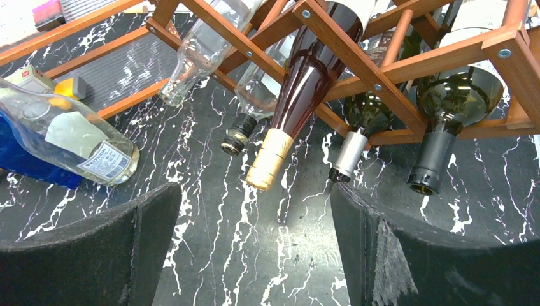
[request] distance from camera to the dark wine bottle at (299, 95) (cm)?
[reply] 29.7cm.
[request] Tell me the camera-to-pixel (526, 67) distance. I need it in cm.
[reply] 20.0cm.
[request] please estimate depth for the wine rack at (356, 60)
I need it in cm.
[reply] 26.6cm.
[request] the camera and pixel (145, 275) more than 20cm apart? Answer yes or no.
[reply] No.
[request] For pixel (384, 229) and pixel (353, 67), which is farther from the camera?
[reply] Pixel (353, 67).
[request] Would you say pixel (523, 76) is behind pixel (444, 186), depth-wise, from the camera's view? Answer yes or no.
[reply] No.
